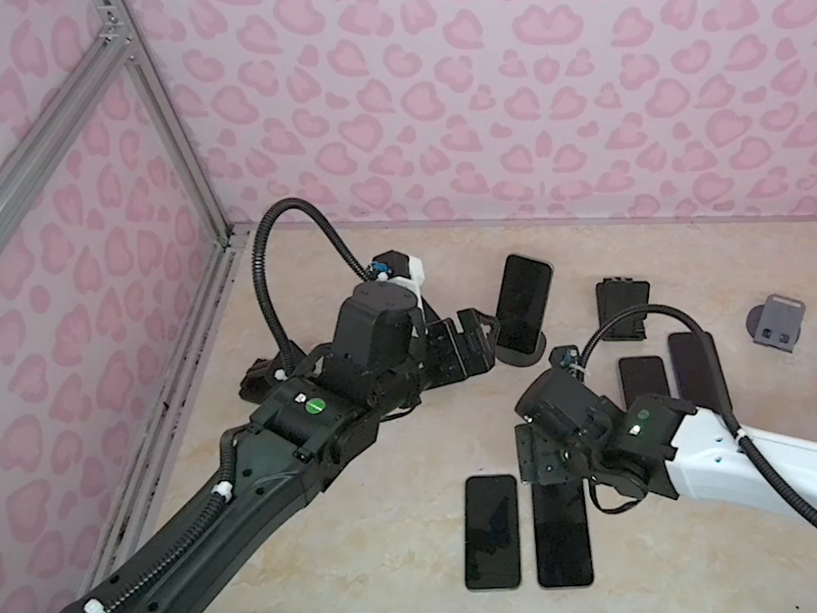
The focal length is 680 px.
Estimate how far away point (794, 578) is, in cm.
84.8
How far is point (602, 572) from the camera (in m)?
0.844
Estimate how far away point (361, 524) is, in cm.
88.5
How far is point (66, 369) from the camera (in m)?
0.858
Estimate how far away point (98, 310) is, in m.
0.926
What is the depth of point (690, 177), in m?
1.202
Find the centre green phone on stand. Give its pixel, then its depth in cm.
(492, 561), 84.5 cm
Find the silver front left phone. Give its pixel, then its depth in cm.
(691, 359), 104.7 cm
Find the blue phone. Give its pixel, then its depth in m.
(640, 375), 1.032 m
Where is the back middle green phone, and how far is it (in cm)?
(525, 294), 99.5 cm
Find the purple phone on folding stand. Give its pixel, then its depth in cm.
(568, 558), 84.5 cm
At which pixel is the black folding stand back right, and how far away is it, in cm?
(613, 292), 110.6 cm
